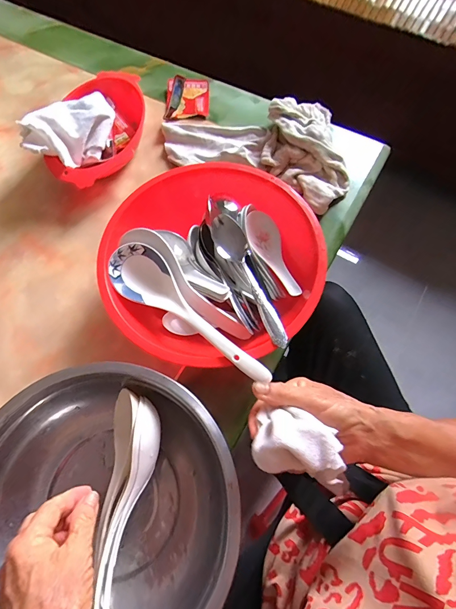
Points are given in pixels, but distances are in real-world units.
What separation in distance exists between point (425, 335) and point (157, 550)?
920 millimetres

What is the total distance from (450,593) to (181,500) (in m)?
0.238

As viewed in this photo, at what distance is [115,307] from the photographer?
14.00 inches

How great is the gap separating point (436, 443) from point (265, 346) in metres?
0.181

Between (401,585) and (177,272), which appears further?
(177,272)

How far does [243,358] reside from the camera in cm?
32.2

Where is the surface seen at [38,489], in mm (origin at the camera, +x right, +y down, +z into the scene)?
(-199, 195, 350)

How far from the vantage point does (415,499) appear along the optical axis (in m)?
0.279

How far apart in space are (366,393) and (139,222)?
1.241ft

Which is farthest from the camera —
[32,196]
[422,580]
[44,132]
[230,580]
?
[32,196]

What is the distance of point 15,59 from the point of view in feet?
2.023

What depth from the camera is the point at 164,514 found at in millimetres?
349

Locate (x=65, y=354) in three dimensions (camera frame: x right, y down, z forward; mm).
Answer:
(-204, 63, 418)

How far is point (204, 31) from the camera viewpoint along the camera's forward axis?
38.69 inches

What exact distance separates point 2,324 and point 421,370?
107.8 centimetres

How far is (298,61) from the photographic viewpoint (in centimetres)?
84.9

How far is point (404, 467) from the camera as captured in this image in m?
0.307

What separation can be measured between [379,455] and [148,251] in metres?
0.310

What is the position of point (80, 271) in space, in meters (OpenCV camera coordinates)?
(-0.202, -0.046, 0.455)

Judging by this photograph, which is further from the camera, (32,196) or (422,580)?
(32,196)

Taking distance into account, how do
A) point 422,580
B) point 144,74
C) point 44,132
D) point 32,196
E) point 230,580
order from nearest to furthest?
point 422,580, point 230,580, point 44,132, point 32,196, point 144,74

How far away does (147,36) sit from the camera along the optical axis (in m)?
1.046

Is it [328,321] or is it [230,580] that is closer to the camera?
[230,580]
